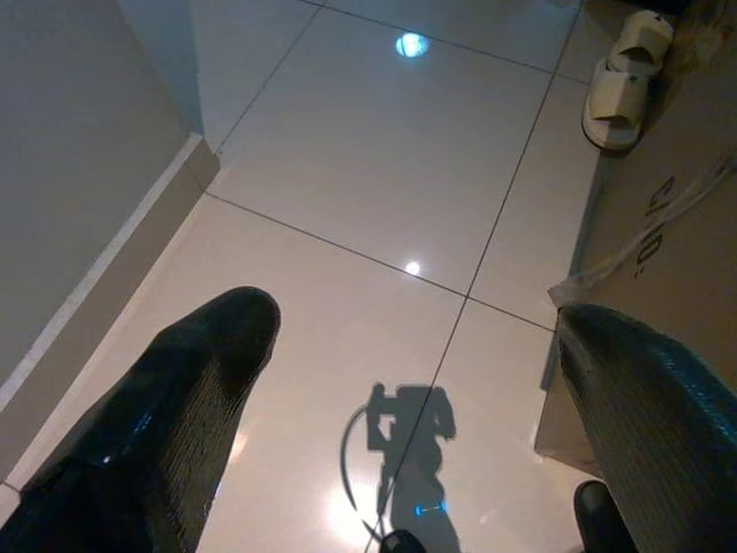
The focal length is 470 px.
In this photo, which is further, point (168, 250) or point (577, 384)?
point (168, 250)

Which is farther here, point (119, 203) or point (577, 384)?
point (119, 203)

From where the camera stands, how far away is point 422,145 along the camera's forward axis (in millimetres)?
917

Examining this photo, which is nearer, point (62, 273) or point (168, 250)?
point (62, 273)

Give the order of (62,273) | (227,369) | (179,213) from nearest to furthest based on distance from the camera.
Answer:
(227,369)
(62,273)
(179,213)

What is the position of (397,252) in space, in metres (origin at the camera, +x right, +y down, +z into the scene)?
(0.049, -0.044, 0.845)

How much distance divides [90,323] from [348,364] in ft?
1.397

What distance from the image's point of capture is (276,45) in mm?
1013

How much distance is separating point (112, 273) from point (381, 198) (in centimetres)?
48.0

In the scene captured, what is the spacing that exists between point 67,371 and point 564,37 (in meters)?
1.149

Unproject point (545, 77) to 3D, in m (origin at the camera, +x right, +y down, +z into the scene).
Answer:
(0.361, -0.413, 0.962)

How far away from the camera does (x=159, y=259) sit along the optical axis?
853 mm

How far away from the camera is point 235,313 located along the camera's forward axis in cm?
8.9

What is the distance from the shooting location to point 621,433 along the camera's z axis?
3.09 inches

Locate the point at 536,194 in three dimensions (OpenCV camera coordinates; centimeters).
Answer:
(30.9, -15.5, 87.2)

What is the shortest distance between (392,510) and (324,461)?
124mm

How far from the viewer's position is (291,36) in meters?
1.021

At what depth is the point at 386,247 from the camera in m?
0.849

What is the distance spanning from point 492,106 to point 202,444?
986 millimetres

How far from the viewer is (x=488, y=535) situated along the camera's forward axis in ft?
2.223

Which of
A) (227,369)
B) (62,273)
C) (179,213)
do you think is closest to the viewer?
(227,369)

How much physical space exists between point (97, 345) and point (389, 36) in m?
0.844

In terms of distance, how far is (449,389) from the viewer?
75.5cm
